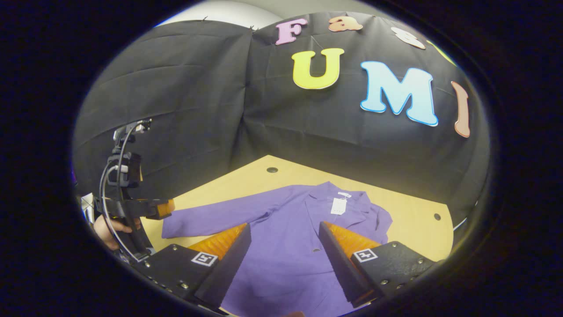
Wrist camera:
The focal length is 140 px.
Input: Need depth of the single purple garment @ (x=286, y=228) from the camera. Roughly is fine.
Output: 325 mm.
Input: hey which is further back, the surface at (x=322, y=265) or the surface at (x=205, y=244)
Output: The surface at (x=322, y=265).
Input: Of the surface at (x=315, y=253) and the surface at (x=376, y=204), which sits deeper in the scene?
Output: The surface at (x=376, y=204).
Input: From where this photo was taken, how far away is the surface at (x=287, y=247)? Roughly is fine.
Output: 264 mm.
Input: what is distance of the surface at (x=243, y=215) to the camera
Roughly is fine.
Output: 348 mm.
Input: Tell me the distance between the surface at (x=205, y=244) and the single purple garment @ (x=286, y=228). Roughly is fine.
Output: 277 mm.
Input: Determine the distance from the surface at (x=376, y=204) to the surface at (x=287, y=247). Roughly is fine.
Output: 370 mm.
